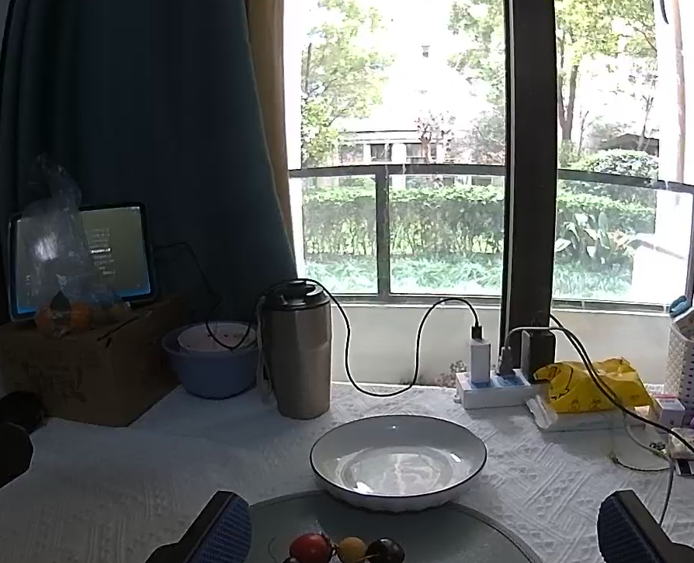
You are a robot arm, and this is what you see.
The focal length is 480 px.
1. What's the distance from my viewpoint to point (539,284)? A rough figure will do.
Approx. 0.67 meters.
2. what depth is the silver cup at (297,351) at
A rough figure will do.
Approx. 0.58 meters.
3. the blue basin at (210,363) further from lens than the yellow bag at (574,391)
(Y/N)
Y.
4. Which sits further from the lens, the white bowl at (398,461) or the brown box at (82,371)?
The brown box.
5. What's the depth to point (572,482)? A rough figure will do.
Approx. 0.41 meters.
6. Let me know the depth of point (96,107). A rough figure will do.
Approx. 0.68 meters.
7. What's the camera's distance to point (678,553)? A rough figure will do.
Approx. 0.06 meters.
